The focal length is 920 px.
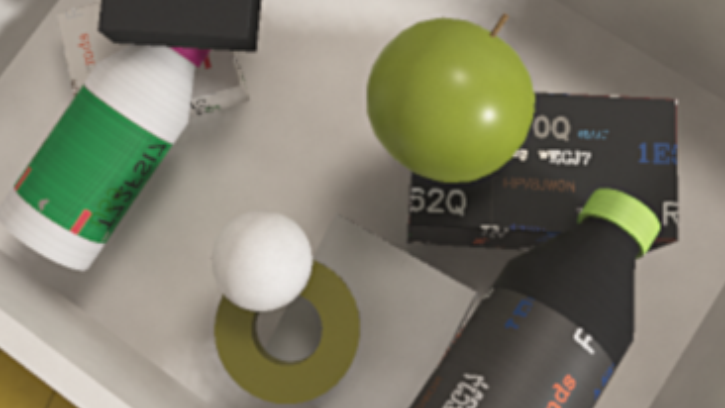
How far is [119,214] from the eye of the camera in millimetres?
432

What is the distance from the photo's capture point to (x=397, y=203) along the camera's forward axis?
480mm

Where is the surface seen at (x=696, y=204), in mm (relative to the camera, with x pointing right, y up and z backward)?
(169, 0, -476)

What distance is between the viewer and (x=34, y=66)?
496 millimetres

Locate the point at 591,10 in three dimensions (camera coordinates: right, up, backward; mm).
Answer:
(119, 101, -481)

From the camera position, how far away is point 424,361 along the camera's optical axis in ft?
1.360

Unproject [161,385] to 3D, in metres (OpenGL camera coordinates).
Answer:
(-0.094, -0.085, -0.431)

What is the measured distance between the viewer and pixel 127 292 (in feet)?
1.563

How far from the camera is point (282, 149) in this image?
48.6cm

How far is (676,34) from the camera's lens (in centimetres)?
45.0

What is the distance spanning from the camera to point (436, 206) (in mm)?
405

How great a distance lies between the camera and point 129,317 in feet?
1.556
